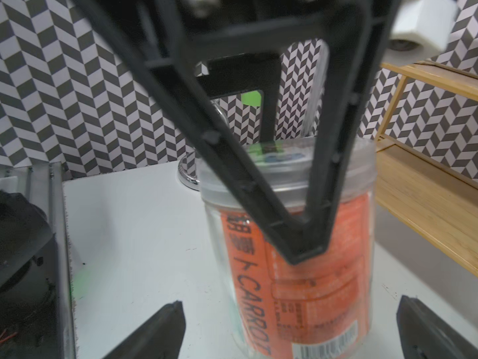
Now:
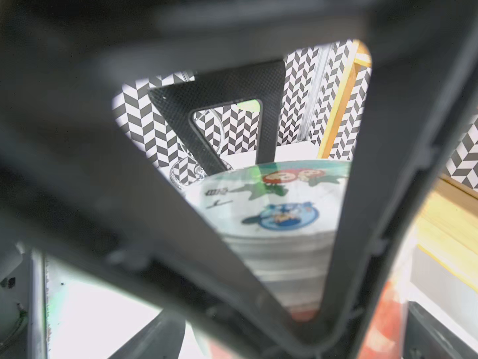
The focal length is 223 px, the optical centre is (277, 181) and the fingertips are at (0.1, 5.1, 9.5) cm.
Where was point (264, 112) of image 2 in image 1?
[265, 101]
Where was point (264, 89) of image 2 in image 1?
[264, 81]
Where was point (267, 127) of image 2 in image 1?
[267, 113]
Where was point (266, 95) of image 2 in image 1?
[266, 86]
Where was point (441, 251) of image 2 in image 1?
[431, 231]
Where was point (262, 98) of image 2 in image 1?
[263, 89]
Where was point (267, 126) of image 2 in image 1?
[267, 112]
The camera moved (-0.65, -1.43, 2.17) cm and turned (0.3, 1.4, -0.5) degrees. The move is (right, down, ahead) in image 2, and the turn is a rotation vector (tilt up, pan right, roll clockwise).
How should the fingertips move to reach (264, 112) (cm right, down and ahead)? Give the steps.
Same point in image 1: (265, 101)
Lens distortion: small, but non-square pixels can throw off triangulation
Depth by eye: about 10.1 cm
Right of the camera = (x - centre x) * depth / focal length = (264 - 277) * 10.1 / 223 = -0.6 cm
Down from the camera = (y - centre y) * depth / focal length = (112 - 181) * 10.1 / 223 = -3.1 cm
From the fingertips = (right, down, depth) - fingertips = (-0.6, -3.1, 10.1) - (0.1, 5.1, 9.5) = (-0.7, -8.2, 0.6) cm
Is that point where the fingertips would close? no
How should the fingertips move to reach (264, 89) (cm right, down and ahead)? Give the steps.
Same point in image 1: (264, 81)
Lens distortion: small, but non-square pixels can throw off triangulation
Depth by eye: about 9.8 cm
Right of the camera: about -0.6 cm
Down from the camera: about -3.8 cm
From the fingertips = (right, down, depth) - fingertips = (-0.6, -3.8, 9.8) - (0.1, 5.1, 9.5) = (-0.7, -8.9, 0.3) cm
Is that point where the fingertips would close? no
